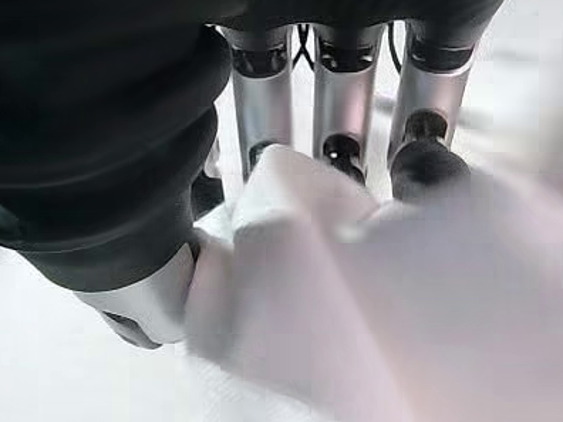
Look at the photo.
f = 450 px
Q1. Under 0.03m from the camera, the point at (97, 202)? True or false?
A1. False

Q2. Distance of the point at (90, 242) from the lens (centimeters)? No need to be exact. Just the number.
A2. 7

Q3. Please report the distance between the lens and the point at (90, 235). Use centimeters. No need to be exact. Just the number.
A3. 7

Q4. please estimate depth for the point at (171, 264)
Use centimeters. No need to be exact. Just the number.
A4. 8

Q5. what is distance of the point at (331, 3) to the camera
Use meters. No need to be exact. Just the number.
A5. 0.08

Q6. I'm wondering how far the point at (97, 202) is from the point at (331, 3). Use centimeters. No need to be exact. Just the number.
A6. 5

